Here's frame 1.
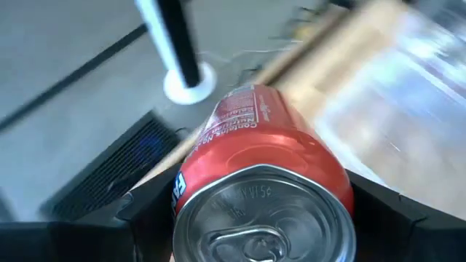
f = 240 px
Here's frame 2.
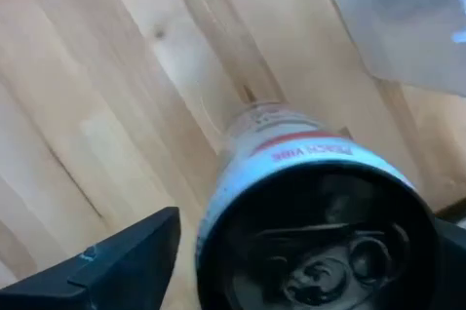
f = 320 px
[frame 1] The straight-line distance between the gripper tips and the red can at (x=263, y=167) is 41 mm.
